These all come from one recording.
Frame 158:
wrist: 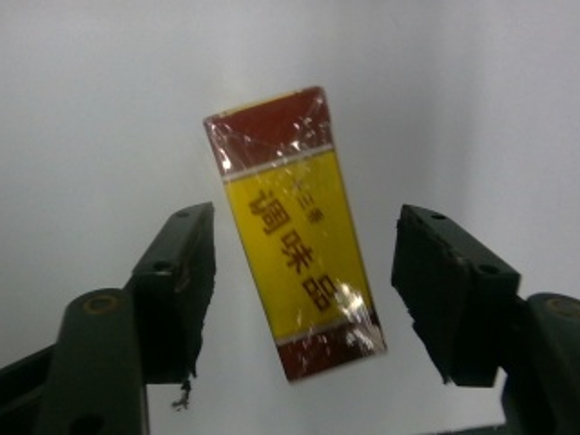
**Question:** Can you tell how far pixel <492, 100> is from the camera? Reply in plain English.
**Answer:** It's 20.7 cm away.

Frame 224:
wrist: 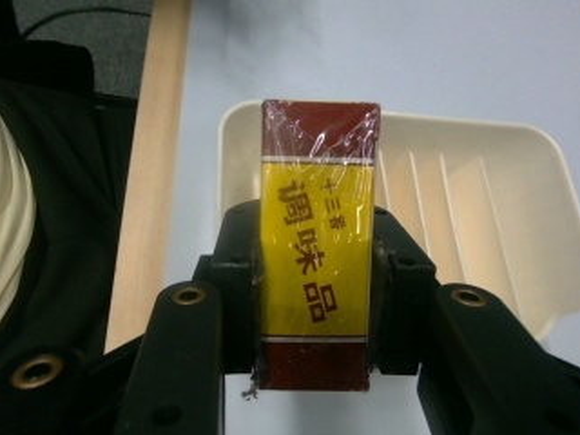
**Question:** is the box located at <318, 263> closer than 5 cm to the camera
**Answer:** no

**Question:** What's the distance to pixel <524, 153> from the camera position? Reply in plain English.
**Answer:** 29.3 cm, roughly.

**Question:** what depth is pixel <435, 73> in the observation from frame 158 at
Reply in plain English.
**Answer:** Roughly 19.8 cm.

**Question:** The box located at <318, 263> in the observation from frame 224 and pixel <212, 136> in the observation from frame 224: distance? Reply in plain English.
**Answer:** roughly 27.2 cm

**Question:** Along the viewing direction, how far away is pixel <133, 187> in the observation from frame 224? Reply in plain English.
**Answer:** Approximately 31.9 cm.

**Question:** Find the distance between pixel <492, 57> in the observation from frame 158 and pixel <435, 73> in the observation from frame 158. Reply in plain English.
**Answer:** The distance is about 3.0 cm.

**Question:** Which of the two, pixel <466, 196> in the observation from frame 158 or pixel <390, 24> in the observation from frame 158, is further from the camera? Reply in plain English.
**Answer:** Probably pixel <466, 196> in the observation from frame 158.

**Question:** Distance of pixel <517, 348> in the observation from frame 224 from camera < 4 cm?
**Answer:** no

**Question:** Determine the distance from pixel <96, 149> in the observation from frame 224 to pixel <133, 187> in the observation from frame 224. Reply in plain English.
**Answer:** Just about 7.0 cm.

